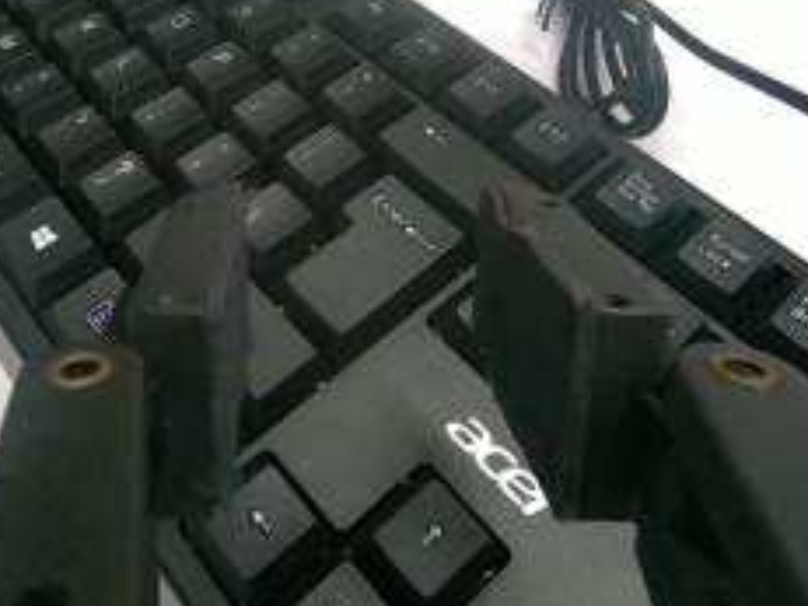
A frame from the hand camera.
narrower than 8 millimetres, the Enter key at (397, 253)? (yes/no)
No.
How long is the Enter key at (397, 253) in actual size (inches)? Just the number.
1.4
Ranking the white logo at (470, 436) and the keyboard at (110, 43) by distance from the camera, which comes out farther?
keyboard
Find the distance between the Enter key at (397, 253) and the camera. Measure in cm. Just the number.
14.8
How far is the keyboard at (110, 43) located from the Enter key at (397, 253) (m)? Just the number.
0.093
